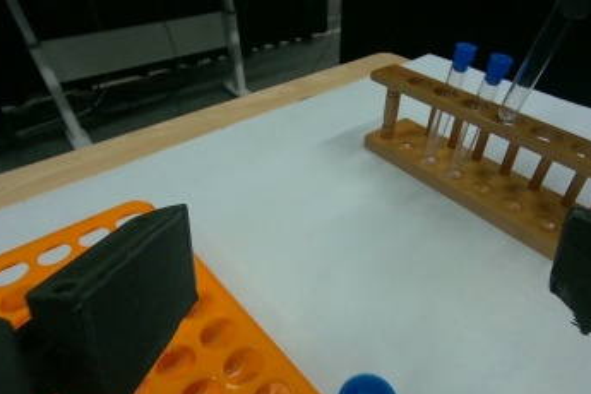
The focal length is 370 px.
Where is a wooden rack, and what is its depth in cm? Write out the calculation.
Pixel: (509, 199)
Endpoints: (481, 216), (521, 116)
Size in pixels = sqrt((521 - 481)**2 + (216 - 116)**2) = 108 px
Physical size ~ 8.9 cm
Depth = focal length * physical size / size in pixels = 370 * 8.9 / 108 = 30.5 cm
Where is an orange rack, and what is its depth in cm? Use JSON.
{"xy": [223, 369], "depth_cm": 17.3}
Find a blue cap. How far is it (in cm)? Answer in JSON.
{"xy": [499, 60], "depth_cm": 27.8}
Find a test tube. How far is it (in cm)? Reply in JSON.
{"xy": [465, 52], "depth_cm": 29.8}
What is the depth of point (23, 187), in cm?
37.1
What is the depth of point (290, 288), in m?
0.267
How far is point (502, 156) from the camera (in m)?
0.403
